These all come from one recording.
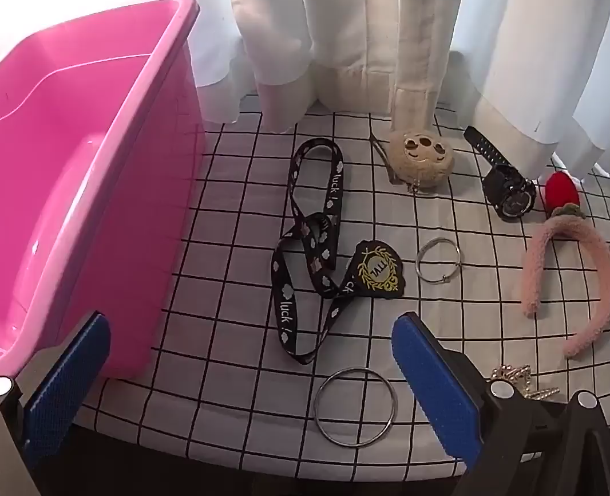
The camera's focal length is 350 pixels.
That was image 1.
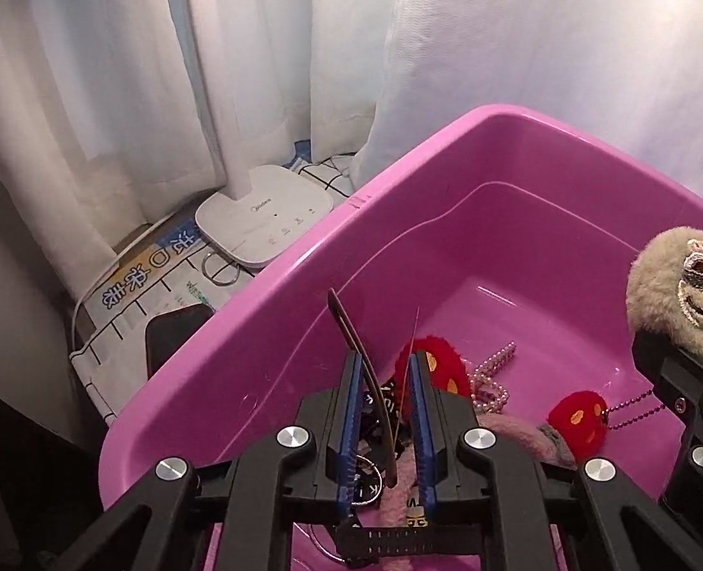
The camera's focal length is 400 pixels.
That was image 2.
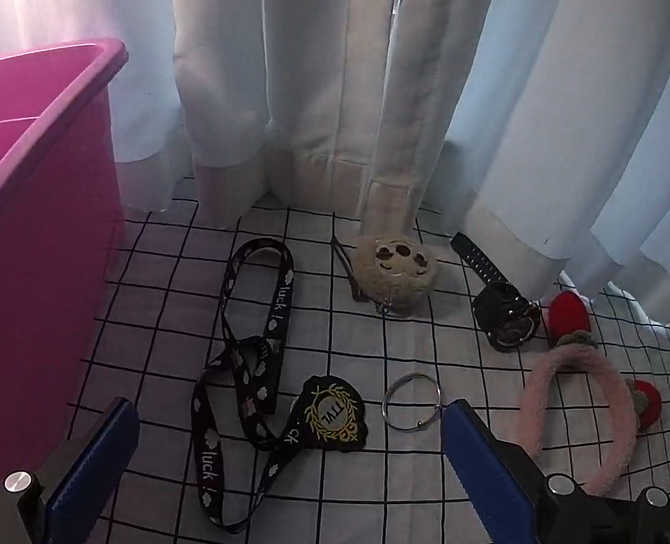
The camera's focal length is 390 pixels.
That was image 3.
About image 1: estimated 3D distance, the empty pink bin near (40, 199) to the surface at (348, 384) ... 408 mm
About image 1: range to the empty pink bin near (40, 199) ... 346 mm
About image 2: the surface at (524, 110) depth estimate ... 260 mm
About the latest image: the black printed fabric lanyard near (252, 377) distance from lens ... 275 mm
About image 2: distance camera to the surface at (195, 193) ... 458 mm
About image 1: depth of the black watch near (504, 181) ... 331 mm
